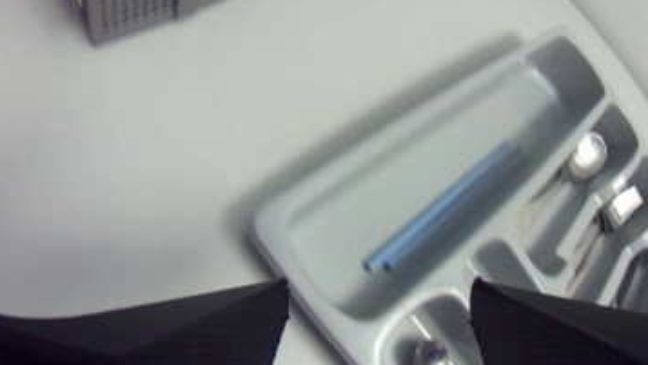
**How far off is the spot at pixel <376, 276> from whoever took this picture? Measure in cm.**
It's about 24.6 cm away.

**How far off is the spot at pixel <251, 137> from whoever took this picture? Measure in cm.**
It's about 25.7 cm away.

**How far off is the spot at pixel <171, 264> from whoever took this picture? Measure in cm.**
It's about 21.4 cm away.

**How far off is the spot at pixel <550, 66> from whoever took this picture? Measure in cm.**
It's about 36.5 cm away.

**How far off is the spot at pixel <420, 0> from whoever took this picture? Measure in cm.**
It's about 36.4 cm away.

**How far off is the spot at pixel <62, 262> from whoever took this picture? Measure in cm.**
It's about 19.3 cm away.

